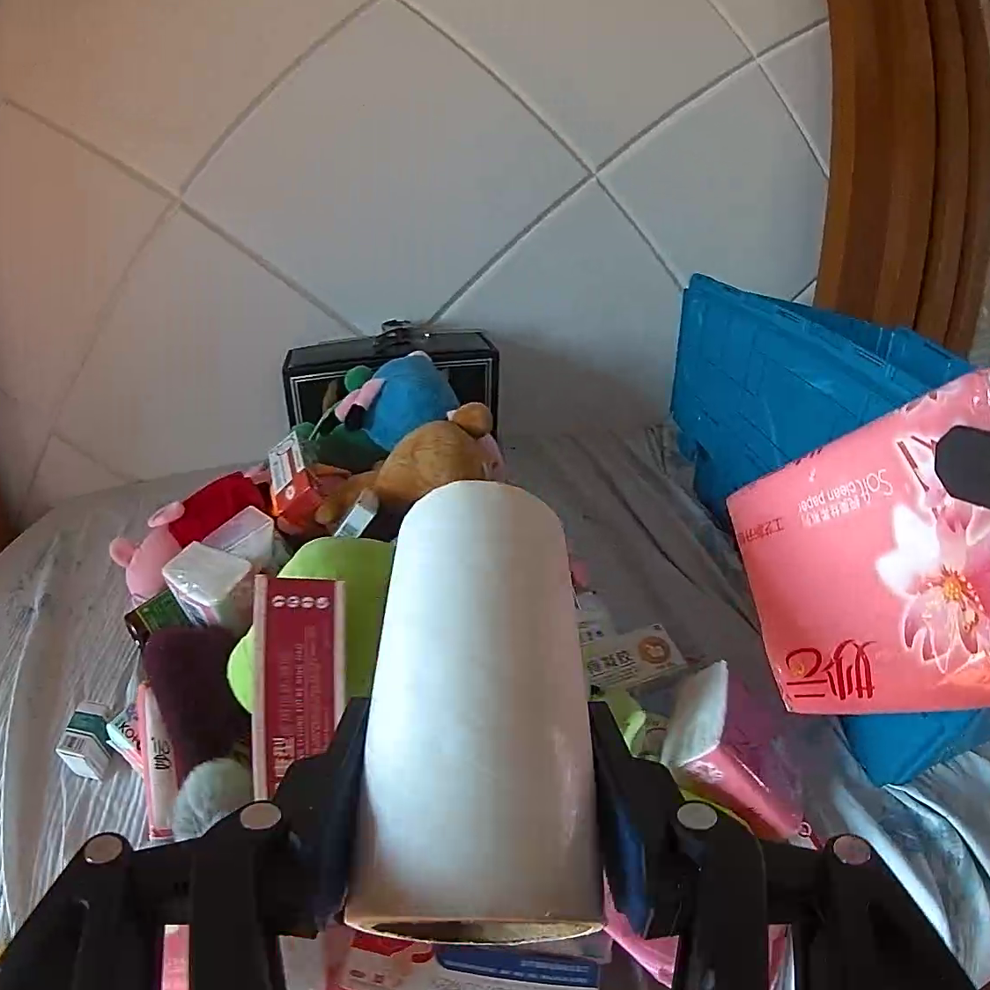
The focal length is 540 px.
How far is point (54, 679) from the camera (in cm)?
49.8
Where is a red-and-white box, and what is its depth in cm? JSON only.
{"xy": [300, 696], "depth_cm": 25.5}
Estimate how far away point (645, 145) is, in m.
0.629
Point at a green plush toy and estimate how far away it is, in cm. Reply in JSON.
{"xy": [354, 561], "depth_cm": 34.5}
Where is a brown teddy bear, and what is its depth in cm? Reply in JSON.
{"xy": [438, 454], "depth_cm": 50.7}
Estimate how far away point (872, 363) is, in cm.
31.9
